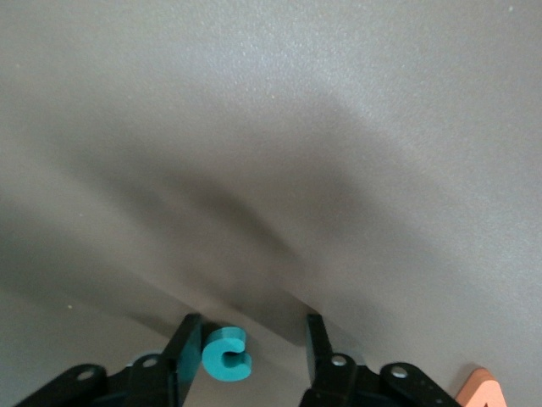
Operator: Next: the spot at (59, 342) or the spot at (17, 35), which is closer to the camera?
[1] the spot at (17, 35)
[2] the spot at (59, 342)
Robot: [1]
Operator: distance camera the spot at (137, 209)
[1] 0.044 m
[2] 0.064 m
[3] 0.094 m
[4] 0.137 m
Robot: [4]
Operator: At what distance from the camera does the spot at (514, 303) appear?
[1] 0.078 m
[2] 0.147 m
Robot: [2]
Operator: Depth comparison between the spot at (377, 351) and the spot at (104, 80): which is farther?
[1] the spot at (377, 351)
[2] the spot at (104, 80)
Robot: [1]
Operator: Camera-to-spot at (468, 315) range?
[1] 0.282 m
[2] 0.149 m
[3] 0.079 m
Robot: [2]
Operator: Estimate the real-world distance between the spot at (104, 80) and the spot at (468, 315).
[1] 0.265 m
[2] 0.184 m
Robot: [2]
